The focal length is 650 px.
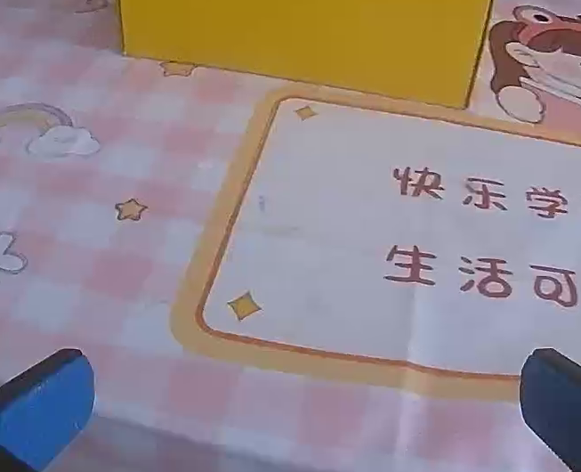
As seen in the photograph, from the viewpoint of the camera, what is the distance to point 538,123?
409 millimetres

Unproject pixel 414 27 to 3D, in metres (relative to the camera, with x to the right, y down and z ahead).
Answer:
(0.074, -0.124, 0.379)

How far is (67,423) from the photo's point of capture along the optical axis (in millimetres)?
114

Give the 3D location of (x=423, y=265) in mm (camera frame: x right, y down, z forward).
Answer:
(64, 14, 314)

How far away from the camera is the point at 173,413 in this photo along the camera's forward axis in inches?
9.82

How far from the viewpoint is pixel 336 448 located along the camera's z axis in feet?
0.797

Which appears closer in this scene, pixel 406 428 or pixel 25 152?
pixel 406 428

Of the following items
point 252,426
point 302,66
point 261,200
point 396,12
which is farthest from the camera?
point 302,66

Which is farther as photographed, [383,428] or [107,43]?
[107,43]

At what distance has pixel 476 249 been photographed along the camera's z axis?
323 mm

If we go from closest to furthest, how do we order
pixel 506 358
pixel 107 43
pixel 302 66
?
pixel 506 358 < pixel 302 66 < pixel 107 43

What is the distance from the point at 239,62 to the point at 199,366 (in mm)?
228

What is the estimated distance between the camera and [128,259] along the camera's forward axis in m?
0.306

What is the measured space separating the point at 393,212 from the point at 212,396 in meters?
0.140

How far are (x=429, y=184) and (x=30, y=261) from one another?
0.211 m

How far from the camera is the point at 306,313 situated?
0.949 feet

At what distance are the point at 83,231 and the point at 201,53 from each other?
16.6 centimetres

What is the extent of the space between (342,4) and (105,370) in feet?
0.817

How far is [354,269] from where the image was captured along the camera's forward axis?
310 mm

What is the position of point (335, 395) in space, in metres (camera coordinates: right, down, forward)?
(0.018, 0.064, 0.260)

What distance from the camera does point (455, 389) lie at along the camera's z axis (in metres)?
0.264

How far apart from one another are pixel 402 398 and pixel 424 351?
2.7cm
